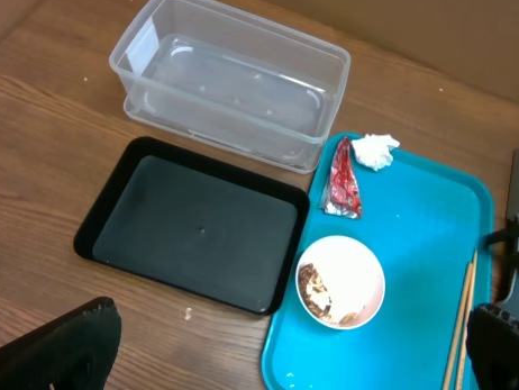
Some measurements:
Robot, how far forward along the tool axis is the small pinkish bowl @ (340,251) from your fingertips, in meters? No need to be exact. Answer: 0.35 meters from the fingertips.
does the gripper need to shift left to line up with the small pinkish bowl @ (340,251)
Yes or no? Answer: No
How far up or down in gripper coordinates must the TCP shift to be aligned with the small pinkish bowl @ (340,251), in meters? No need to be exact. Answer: It's 0.23 meters down.
